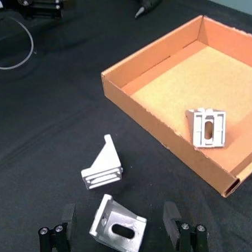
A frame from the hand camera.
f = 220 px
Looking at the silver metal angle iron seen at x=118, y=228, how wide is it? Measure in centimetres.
Approximately 3.7 centimetres.
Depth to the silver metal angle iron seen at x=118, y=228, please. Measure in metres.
Approximately 0.208 metres.
